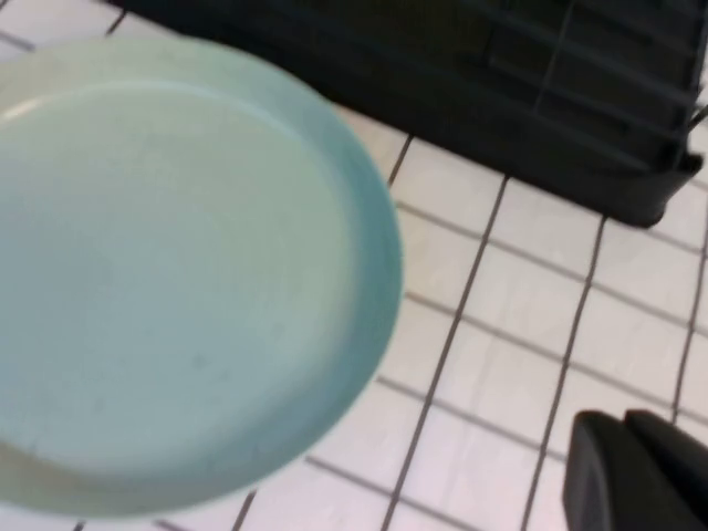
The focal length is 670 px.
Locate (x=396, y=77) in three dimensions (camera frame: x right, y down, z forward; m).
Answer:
(0.023, -0.086, 0.296)

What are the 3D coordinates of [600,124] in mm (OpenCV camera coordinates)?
(116, -68, 306)

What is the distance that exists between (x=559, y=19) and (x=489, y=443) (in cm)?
20.5

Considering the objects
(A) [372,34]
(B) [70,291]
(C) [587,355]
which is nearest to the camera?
(B) [70,291]

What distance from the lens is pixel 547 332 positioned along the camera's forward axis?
27.7 cm

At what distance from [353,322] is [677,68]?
210 mm

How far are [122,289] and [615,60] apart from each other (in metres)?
0.248

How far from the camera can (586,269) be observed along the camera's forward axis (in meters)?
0.292

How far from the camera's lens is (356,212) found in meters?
0.271

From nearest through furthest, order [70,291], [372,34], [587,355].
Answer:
[70,291] → [587,355] → [372,34]

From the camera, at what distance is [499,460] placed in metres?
0.255

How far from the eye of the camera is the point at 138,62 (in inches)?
10.73

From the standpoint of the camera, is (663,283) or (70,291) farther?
(663,283)

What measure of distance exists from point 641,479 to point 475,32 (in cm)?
26.9

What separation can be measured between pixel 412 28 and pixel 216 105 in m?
0.100

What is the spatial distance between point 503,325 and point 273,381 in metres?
0.098

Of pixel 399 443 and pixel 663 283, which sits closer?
pixel 399 443

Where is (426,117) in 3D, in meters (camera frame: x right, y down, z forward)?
(0.036, -0.069, 0.297)

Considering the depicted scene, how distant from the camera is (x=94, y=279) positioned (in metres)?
0.250

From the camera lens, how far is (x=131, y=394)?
23.7 cm

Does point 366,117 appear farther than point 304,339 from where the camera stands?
Yes

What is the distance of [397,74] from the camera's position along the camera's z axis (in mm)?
296

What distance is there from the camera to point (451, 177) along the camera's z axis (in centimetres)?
29.9
